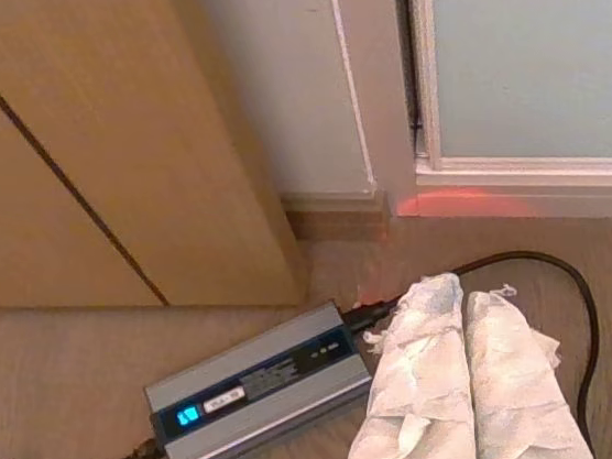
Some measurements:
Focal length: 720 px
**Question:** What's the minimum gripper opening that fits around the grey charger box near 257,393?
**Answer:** 112 mm

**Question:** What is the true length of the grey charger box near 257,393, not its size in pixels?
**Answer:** 226 mm

